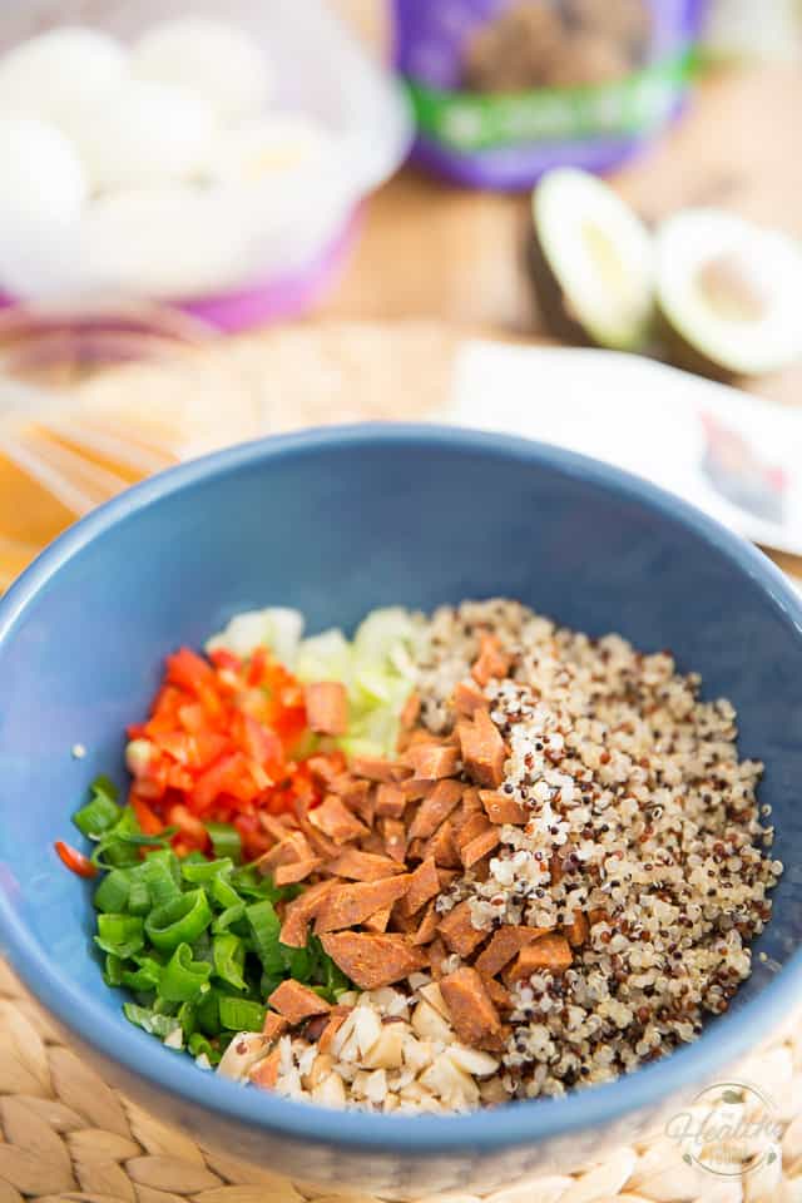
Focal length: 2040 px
Q: Estimate the actual length of the chopped brown jerky piece @ (372, 958).
A: I'd put the chopped brown jerky piece @ (372, 958) at 1.1 inches.
Q: how wide would u say the white egg @ (147, 135) is
A: 1.7 inches, roughly.
Q: Actual length of the chopped green onion @ (266, 935), please.
A: Maybe 0.8 inches.
